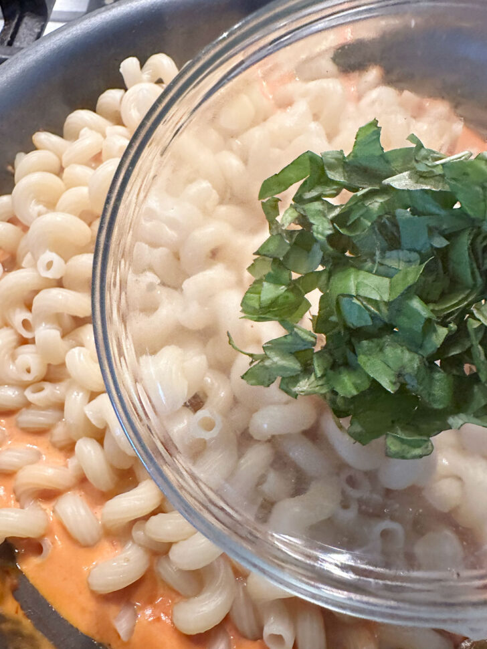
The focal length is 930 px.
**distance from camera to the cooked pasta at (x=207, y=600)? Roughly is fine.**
325 mm

